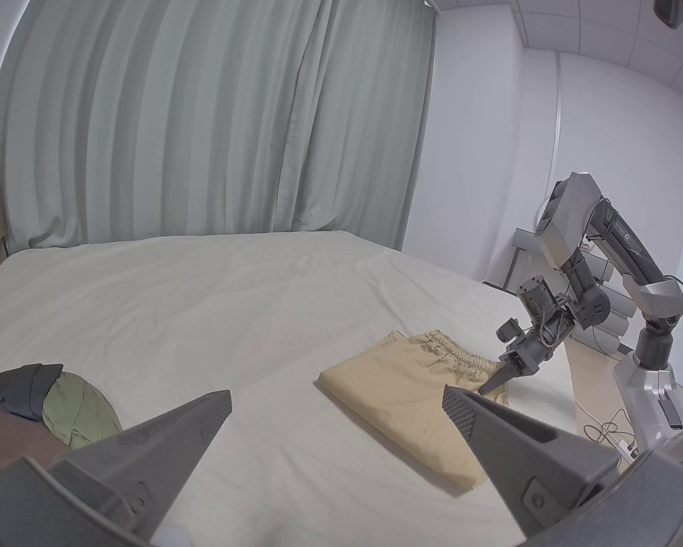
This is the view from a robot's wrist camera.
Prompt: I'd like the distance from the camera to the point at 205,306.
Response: 17.7 inches

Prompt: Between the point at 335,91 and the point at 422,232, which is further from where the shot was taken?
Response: the point at 422,232

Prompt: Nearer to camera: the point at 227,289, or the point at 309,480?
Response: the point at 309,480

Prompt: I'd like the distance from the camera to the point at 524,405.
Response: 12.5 inches

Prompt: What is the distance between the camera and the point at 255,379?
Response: 12.0 inches

